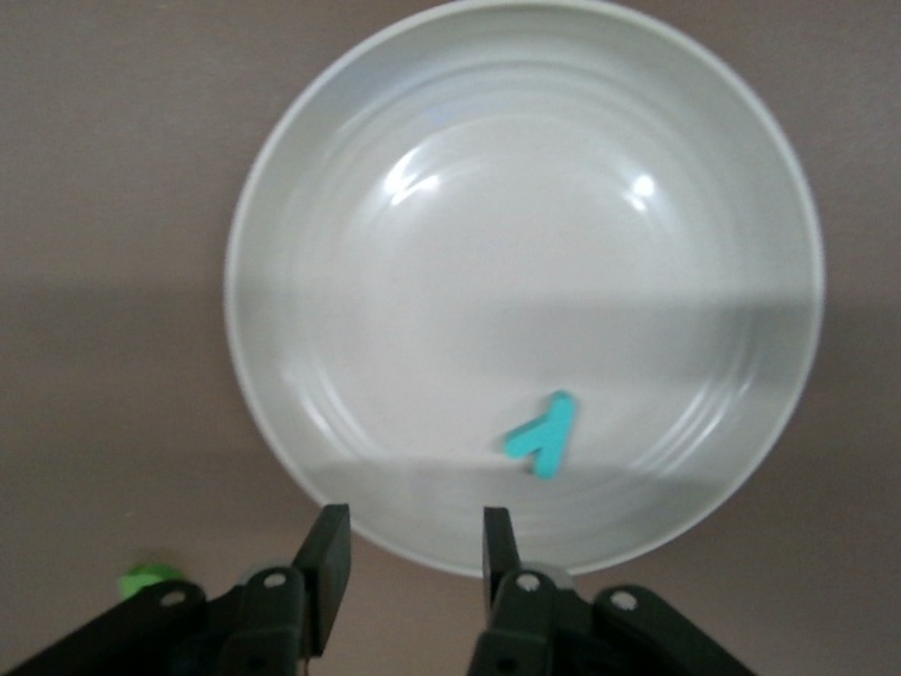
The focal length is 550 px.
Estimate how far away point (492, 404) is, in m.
0.213
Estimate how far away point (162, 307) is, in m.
0.217
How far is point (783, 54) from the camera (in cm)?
18.2
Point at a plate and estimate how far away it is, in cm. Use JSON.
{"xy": [354, 211], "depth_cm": 19.6}
